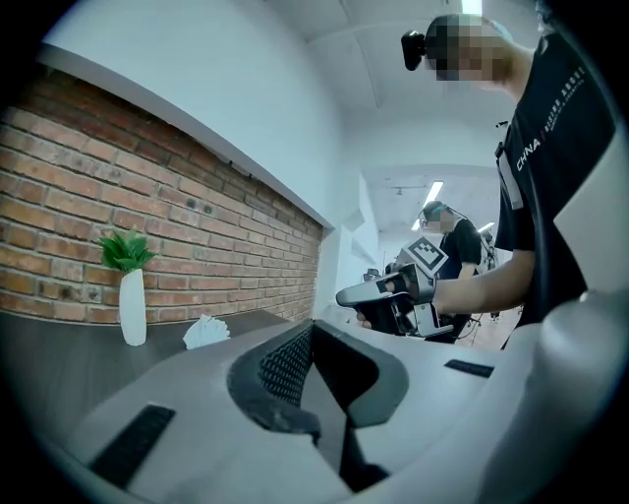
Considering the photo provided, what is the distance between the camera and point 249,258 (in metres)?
0.715

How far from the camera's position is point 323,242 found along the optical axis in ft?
4.751

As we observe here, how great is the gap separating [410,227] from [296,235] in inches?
205.95

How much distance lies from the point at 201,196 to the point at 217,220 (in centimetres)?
11.6

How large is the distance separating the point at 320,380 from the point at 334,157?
1.661 metres

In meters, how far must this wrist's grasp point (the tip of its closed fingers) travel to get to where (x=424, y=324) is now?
0.166

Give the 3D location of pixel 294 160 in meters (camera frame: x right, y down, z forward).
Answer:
(-0.113, -0.511, 0.780)

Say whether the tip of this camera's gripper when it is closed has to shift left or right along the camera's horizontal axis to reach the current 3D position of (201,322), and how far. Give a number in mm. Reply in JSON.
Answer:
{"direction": "left", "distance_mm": 299}

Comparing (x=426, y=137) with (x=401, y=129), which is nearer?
(x=426, y=137)

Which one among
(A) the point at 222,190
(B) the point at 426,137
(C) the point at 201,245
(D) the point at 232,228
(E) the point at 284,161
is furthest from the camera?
(B) the point at 426,137

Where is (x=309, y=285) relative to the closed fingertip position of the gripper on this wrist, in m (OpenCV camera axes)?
(-0.052, 0.270, 1.176)

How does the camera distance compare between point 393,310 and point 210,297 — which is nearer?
point 393,310

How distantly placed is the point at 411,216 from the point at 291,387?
560.4cm

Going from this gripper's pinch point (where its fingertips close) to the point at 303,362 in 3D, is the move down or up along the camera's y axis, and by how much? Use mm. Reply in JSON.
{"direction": "down", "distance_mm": 27}

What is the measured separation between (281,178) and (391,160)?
133.5 centimetres

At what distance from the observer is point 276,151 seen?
646 millimetres

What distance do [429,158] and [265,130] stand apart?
1606 millimetres

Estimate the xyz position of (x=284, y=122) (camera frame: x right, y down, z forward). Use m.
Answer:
(-0.164, -0.707, 0.671)

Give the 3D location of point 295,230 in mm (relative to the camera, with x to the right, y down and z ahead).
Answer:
(-136, -135, 1067)

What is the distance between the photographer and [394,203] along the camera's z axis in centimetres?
386.6

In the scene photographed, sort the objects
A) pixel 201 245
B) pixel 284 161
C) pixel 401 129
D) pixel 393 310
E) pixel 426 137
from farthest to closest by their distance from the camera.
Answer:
1. pixel 401 129
2. pixel 426 137
3. pixel 284 161
4. pixel 201 245
5. pixel 393 310

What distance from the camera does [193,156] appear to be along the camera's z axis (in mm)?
417

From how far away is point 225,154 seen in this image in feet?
1.594

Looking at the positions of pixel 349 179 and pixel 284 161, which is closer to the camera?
pixel 284 161

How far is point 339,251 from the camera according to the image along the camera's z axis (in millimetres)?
1375

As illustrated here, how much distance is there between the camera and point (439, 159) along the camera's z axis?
112.4cm

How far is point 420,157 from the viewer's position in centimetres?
122.2
